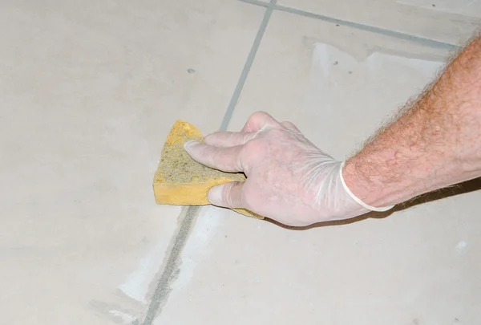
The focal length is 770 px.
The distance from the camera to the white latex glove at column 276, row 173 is 71 centimetres.
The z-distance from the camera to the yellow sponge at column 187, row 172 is 76 centimetres.
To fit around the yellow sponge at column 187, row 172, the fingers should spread 8 centimetres.
